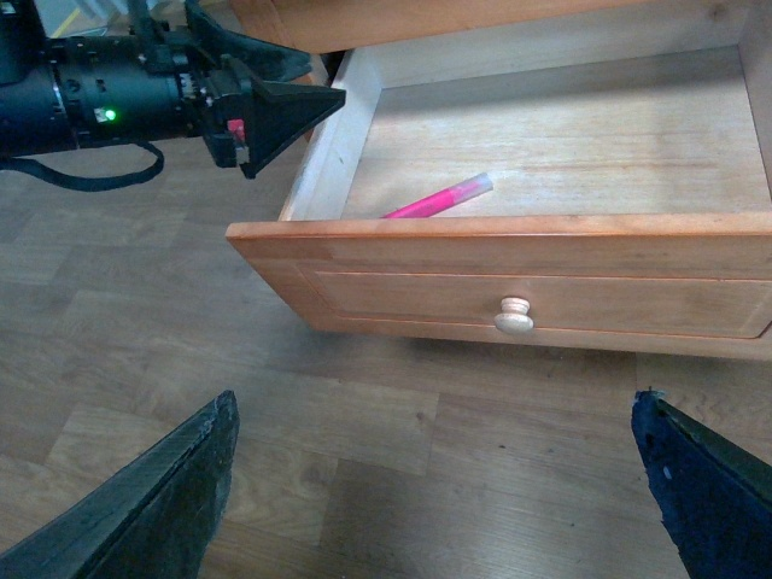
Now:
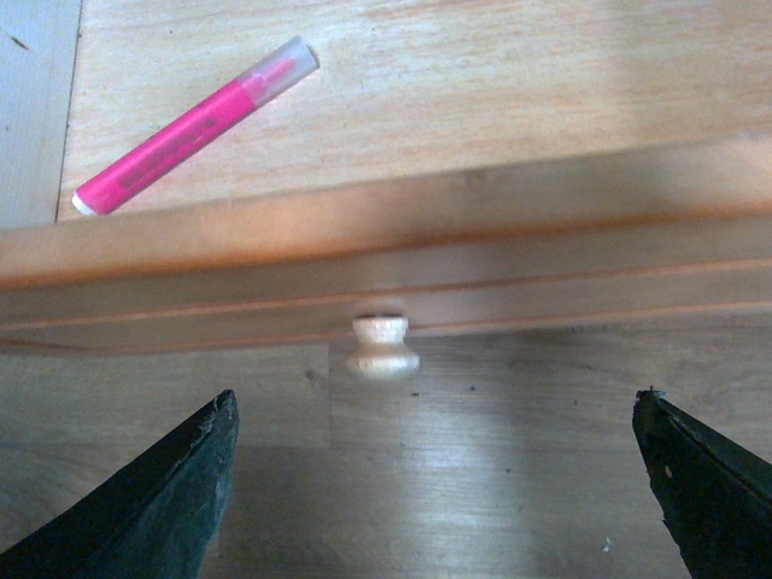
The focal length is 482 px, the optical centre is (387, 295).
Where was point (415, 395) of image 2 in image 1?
[502, 447]
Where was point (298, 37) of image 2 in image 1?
[484, 173]
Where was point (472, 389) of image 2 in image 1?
[550, 451]
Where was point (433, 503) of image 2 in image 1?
[504, 540]
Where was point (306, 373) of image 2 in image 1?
[417, 414]
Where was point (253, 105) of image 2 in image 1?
[454, 203]
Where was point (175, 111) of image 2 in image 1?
[407, 202]
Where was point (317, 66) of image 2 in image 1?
[492, 189]
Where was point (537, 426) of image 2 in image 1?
[602, 492]
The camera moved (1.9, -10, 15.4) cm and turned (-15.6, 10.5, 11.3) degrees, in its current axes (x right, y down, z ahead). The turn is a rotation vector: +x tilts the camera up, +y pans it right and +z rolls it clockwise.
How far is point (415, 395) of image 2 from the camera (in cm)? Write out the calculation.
Match in image 1: (502, 447)
Lens distortion: small
Without the rotation = (502, 447) rotated by (15.6, -10.5, -11.3) degrees = (422, 294)
Disparity in y = 294 - 395 = -101 px
Pixels from centre = 294 - 295 = -1 px
Depth = (focal length * move down - pixels from centre * move ahead) / disparity = (482 * (-10) - (-1) * 15.4) / (-101) = (-4820 - (-15.4)) / (-101) = -4804.6 / (-101) = 47.6 cm
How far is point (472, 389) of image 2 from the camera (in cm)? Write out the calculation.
Match in image 1: (550, 451)
Lens distortion: small
Without the rotation = (550, 451) rotated by (15.6, -10.5, -11.3) degrees = (464, 288)
Disparity in y = 288 - 389 = -101 px
Pixels from centre = 288 - 295 = -7 px
Depth = (focal length * move down - pixels from centre * move ahead) / disparity = (482 * (-10) - (-7) * 15.4) / (-101) = (-4820 - (-107.8)) / (-101) = -4712.2 / (-101) = 46.7 cm
